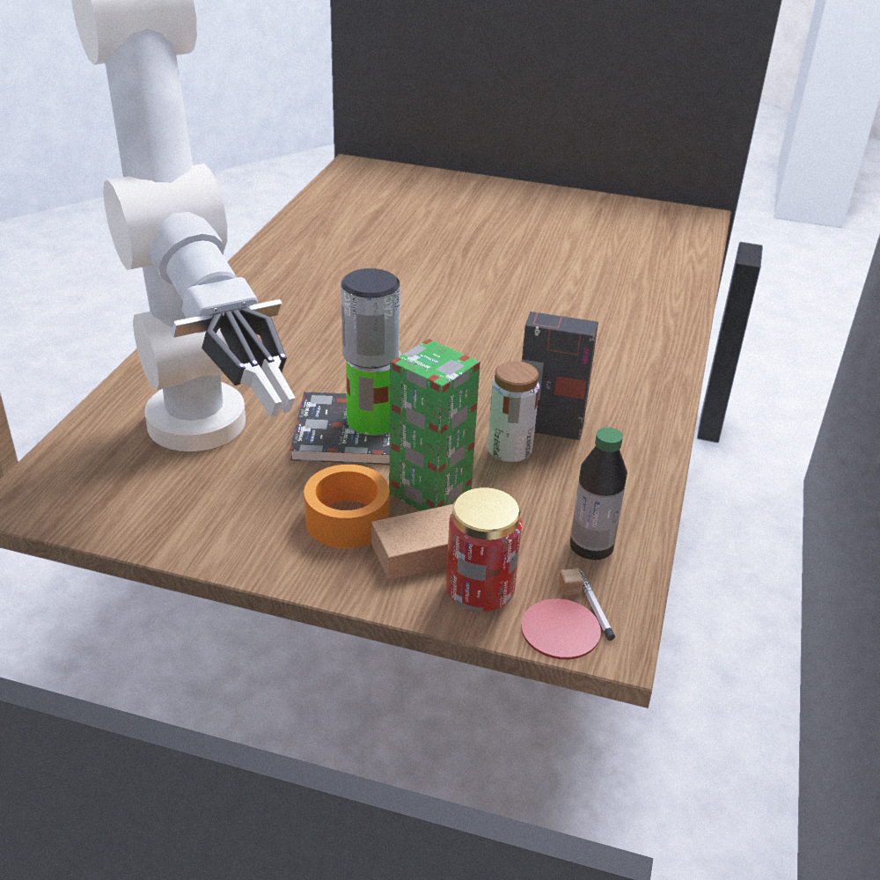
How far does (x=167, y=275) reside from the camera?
1.16 m

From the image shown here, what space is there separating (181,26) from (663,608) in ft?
2.77

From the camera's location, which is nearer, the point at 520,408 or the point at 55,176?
the point at 520,408

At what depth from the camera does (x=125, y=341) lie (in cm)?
283.0

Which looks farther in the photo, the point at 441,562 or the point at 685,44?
the point at 685,44

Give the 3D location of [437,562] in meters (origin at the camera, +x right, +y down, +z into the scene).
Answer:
(-0.003, 0.144, 1.219)

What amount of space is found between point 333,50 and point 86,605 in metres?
1.23

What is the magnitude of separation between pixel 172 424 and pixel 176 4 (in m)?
0.52

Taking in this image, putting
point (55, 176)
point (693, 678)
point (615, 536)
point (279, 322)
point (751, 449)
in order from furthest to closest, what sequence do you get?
point (55, 176), point (751, 449), point (693, 678), point (279, 322), point (615, 536)

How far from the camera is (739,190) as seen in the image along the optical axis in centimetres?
207.4

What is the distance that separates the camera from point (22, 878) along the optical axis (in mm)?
970

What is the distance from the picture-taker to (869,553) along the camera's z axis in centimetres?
157.1

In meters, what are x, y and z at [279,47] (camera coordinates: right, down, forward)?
(-0.576, -1.409, 3.726)

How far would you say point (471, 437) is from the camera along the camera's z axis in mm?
1281

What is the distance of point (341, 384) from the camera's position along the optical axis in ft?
5.04

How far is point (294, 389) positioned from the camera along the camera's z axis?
4.993ft

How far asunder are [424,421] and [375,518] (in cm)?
13.0
